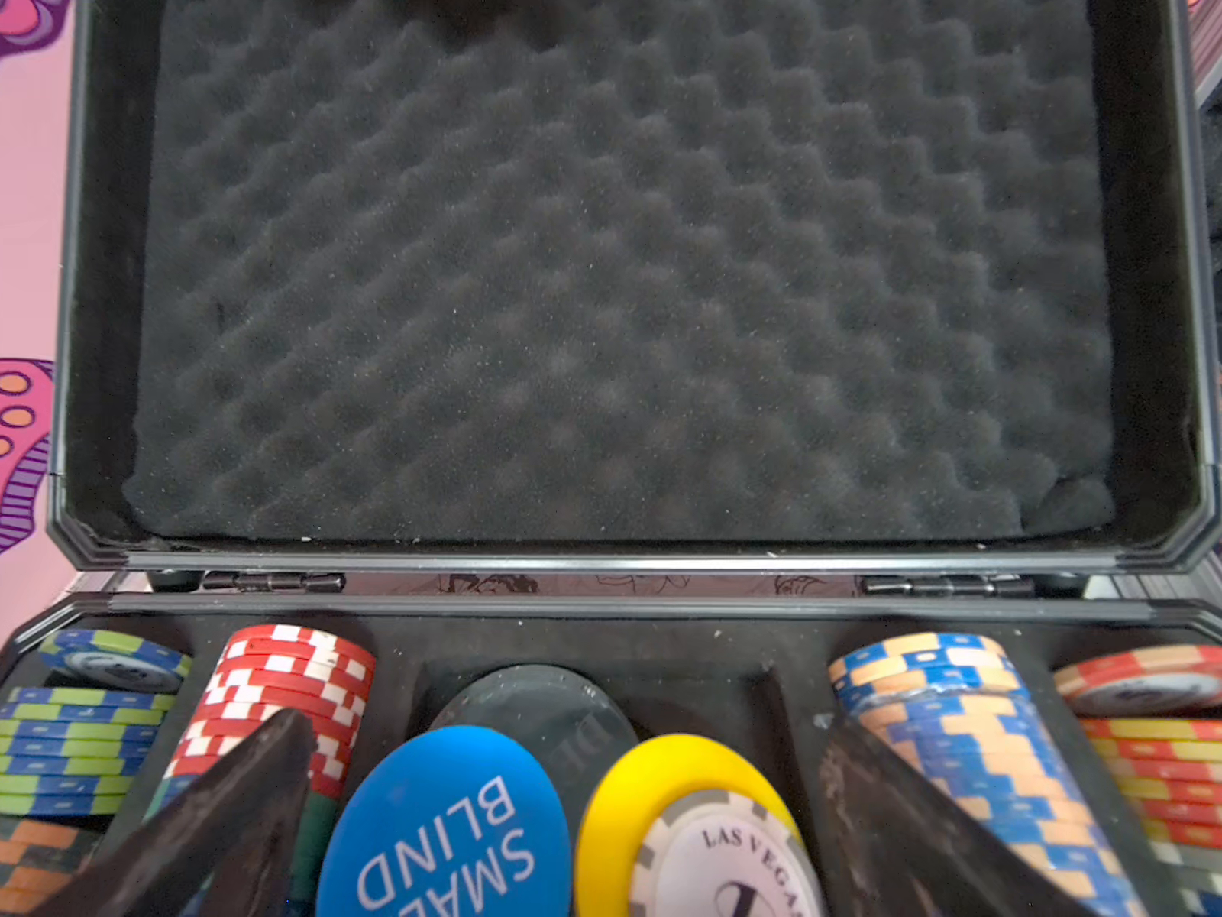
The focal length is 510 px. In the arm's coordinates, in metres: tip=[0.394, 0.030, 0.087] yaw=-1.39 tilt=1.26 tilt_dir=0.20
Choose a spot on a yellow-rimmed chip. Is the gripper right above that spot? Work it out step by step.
Yellow-rimmed chip: at (705, 841)
Going straight down, the gripper lands at: (573, 788)
Error right in the image ≈ 0.026 m
Error up in the image ≈ -0.012 m
Image right, in the arm's axes = (cos(yaw), sin(yaw)) = (cos(-1.39), sin(-1.39)) = (0.180, -0.984)
Image up, in the arm's axes = (-sin(yaw), cos(yaw)) = (0.984, 0.180)
Move = error right × image right + error up × image up = 0.026 × (0.180, -0.984) + (-0.012) × (0.984, 0.180) = (-0.007, -0.028) m
Goal = tip + move = (0.394, 0.030) + (-0.007, -0.028) = (0.387, 0.002) m
Length of the move = √((-0.007)² + (-0.028)²) = 0.029 m
Lined up (within 0.02 m)? 0.029 ≥ 0.02, so no
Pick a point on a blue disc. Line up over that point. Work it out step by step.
Blue disc: at (443, 826)
Going straight down, the gripper lands at: (573, 788)
Error right in the image ≈ -0.026 m
Error up in the image ≈ -0.008 m
Image right, in the arm's axes = (cos(yaw), sin(yaw)) = (cos(-1.39), sin(-1.39)) = (0.180, -0.984)
Image up, in the arm's axes = (-sin(yaw), cos(yaw)) = (0.984, 0.180)
Move = error right × image right + error up × image up = -0.026 × (0.180, -0.984) + (-0.008) × (0.984, 0.180) = (-0.013, 0.024) m
Goal = tip + move = (0.394, 0.030) + (-0.013, 0.024) = (0.381, 0.054) m
Length of the move = √((-0.013)² + 0.024²) = 0.027 m
Lined up already (within 0.02 m)? 0.027 ≥ 0.02, so no
